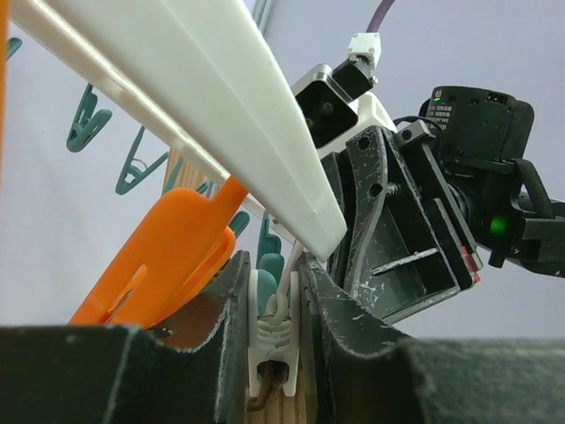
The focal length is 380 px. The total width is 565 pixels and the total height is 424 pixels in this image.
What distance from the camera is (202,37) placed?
57mm

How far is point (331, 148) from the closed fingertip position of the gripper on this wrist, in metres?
0.134

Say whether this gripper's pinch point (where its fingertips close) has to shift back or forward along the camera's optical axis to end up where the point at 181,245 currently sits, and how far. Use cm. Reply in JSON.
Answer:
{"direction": "back", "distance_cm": 4.5}

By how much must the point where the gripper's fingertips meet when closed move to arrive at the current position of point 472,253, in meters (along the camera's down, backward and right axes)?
(0.003, -0.055, 0.104)

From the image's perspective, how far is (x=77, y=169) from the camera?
1.946ft

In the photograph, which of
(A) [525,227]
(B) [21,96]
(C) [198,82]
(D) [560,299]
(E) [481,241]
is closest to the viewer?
(C) [198,82]

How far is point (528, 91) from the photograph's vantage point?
0.674 meters

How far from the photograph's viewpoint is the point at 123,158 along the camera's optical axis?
675 mm

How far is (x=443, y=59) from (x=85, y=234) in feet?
2.405

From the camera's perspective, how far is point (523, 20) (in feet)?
2.198

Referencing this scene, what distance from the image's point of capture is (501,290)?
0.729 meters

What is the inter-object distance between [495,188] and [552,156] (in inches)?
19.67

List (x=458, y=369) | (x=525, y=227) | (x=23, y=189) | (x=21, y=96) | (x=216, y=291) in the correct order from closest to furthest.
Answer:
(x=458, y=369) → (x=216, y=291) → (x=525, y=227) → (x=21, y=96) → (x=23, y=189)

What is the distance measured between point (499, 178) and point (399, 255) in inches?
5.61

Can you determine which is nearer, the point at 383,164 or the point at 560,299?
the point at 383,164

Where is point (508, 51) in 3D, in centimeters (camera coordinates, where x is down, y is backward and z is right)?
(-28.7, -68.5, 40.4)

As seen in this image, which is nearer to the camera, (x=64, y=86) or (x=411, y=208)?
(x=411, y=208)

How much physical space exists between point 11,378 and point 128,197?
0.743 m

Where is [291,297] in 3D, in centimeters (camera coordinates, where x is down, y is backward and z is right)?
(2.9, -12.9, 0.3)

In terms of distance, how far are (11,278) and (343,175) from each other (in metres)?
0.560

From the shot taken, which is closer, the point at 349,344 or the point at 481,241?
the point at 349,344

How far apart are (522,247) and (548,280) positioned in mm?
534

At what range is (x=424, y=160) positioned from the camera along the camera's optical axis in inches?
8.73

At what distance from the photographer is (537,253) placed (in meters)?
0.277

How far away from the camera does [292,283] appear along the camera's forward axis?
130 mm

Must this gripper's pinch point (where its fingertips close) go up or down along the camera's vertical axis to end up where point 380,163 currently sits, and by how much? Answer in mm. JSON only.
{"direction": "up", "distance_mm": 45}

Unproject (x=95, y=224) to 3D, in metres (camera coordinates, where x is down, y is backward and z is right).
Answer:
(0.023, -0.668, -0.333)
